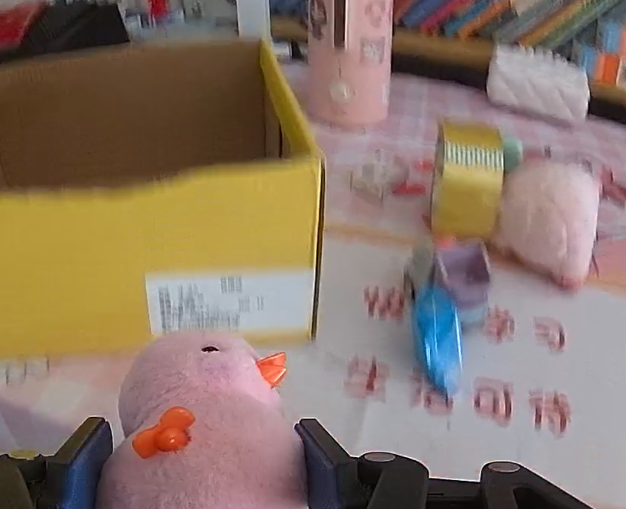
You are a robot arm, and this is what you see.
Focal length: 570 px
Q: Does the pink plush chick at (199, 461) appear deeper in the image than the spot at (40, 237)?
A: Nope
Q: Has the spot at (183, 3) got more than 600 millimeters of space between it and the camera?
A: Yep
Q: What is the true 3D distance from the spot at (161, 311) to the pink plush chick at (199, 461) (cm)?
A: 19.8 centimeters
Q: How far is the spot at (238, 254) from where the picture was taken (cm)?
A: 27.8 centimeters
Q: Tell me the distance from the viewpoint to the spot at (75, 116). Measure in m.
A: 0.418 meters
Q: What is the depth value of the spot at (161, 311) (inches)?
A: 11.5 inches
